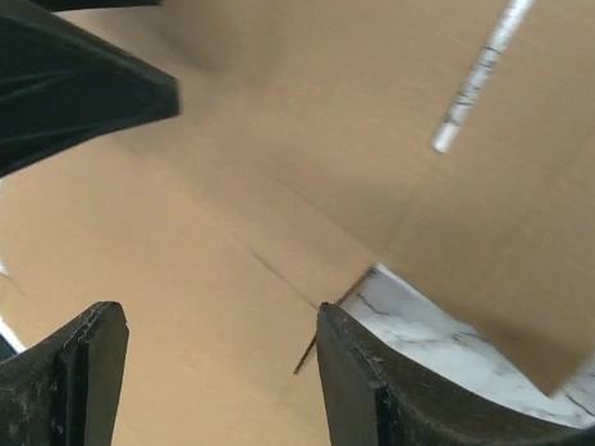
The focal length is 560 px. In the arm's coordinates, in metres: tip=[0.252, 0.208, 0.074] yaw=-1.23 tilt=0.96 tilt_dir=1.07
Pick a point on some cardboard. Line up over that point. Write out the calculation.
Cardboard: at (210, 219)
Where the gripper would land: (344, 269)
Error right in the picture ≈ -0.065 m
Error up in the picture ≈ 0.010 m
Picture right, in the arm's axes = (cos(yaw), sin(yaw)) = (cos(-1.23), sin(-1.23)) = (0.334, -0.942)
Picture up, in the arm's axes = (-sin(yaw), cos(yaw)) = (0.942, 0.334)
Move = error right × picture right + error up × picture up = -0.065 × (0.334, -0.942) + 0.010 × (0.942, 0.334) = (-0.012, 0.065) m
New position = tip + move = (0.252, 0.208) + (-0.012, 0.065) = (0.240, 0.273) m
Length of the move = √((-0.012)² + 0.065²) = 0.066 m
Lined up before moving (within 0.02 m)? 0.066 ≥ 0.02, so no
